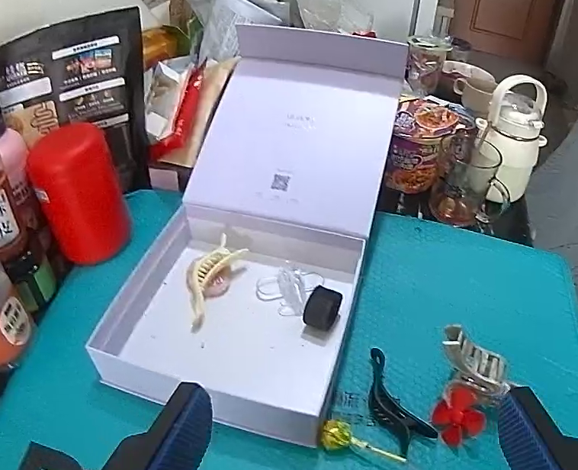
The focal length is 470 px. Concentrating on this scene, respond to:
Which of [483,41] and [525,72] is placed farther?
[483,41]

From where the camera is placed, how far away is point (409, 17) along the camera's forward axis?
3.399 feet

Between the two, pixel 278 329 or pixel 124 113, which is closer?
pixel 278 329

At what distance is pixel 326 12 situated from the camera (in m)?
0.804

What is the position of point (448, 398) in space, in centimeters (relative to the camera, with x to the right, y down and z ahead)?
(14.4, 14.9, 39.1)

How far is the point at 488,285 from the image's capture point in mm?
517

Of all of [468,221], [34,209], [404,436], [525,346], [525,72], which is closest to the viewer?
[404,436]

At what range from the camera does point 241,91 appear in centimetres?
58.8

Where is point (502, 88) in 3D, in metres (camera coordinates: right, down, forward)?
(0.285, -0.206, 0.571)

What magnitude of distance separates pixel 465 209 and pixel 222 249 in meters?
0.332

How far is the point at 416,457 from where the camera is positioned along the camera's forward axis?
36.9 centimetres

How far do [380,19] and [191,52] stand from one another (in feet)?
1.725

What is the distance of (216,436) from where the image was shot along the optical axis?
38.7 centimetres

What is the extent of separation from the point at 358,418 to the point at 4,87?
55.6 centimetres

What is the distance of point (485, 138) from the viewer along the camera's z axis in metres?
0.603

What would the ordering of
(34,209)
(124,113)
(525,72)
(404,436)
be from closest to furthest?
(404,436) < (34,209) < (124,113) < (525,72)

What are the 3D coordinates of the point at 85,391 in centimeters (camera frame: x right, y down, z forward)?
(-20.8, 15.0, 41.8)

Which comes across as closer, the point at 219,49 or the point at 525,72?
the point at 219,49

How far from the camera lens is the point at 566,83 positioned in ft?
9.775

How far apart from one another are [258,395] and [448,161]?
15.33 inches

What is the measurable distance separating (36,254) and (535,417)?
0.521 m

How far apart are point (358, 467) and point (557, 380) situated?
0.773 ft

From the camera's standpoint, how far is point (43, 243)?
1.810ft
